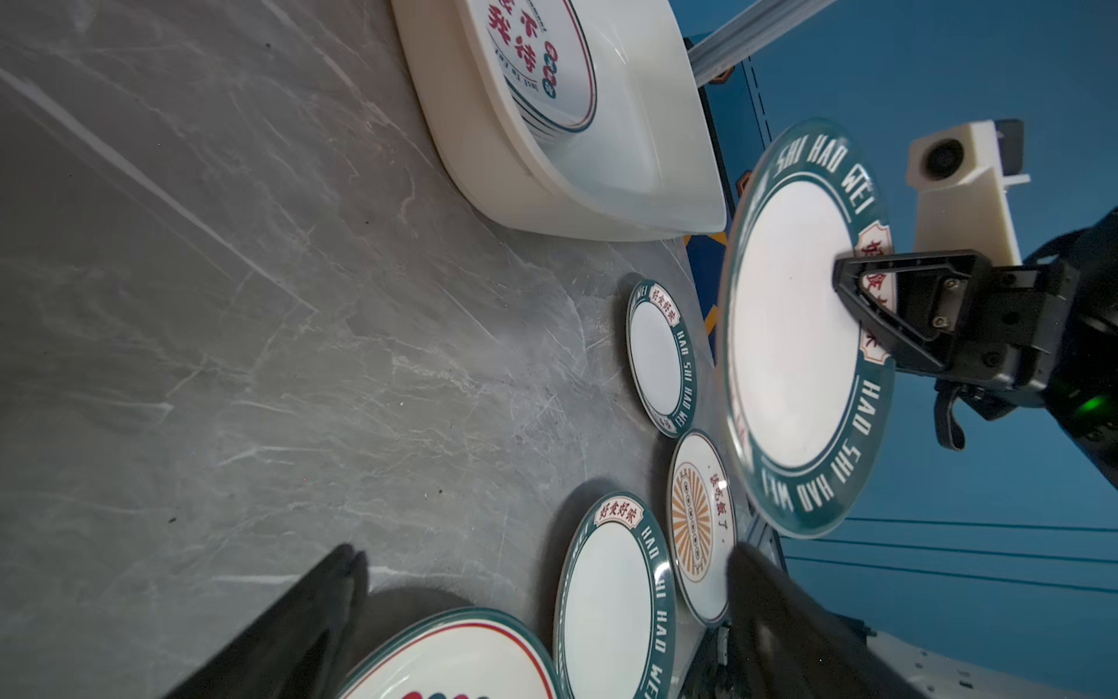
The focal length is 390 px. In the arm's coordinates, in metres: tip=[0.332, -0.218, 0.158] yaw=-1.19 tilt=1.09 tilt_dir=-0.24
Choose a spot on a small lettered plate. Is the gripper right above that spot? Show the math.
Small lettered plate: at (661, 357)
Where the gripper would land: (310, 533)
Offset right in the image ≈ 0.381 m
Offset up in the image ≈ 0.169 m
Image right, in the arm's axes = (cos(yaw), sin(yaw)) = (cos(-1.19), sin(-1.19)) = (0.372, -0.928)
Image up, in the arm's axes = (-sin(yaw), cos(yaw)) = (0.928, 0.372)
Move = offset right * image right + offset up * image up = 0.381 * (0.372, -0.928) + 0.169 * (0.928, 0.372) = (0.299, -0.291) m
Target = tip + move = (0.332, -0.218) + (0.299, -0.291) = (0.631, -0.509) m
Length of the move = sqrt(0.299^2 + (-0.291)^2) = 0.417 m
Lined up (within 0.02 m)? 0.417 >= 0.02, so no
